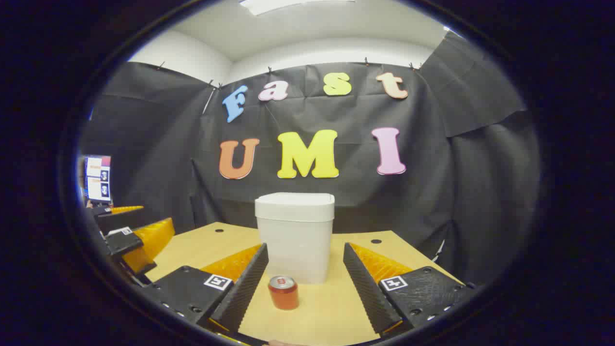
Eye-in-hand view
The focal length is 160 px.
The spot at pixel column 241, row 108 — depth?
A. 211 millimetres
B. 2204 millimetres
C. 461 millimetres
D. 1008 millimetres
D.
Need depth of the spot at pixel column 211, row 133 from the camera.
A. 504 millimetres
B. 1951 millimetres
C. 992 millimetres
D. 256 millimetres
C.
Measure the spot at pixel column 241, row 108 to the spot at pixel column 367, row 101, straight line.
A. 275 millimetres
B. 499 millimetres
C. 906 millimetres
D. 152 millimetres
C.
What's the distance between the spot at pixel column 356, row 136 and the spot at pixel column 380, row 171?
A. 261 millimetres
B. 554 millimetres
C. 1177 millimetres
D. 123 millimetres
A.
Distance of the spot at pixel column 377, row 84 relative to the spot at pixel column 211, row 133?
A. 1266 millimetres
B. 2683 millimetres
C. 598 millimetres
A.
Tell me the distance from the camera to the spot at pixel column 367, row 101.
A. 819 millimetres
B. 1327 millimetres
A.
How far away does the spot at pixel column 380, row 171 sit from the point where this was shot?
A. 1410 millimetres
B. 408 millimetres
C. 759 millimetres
C.
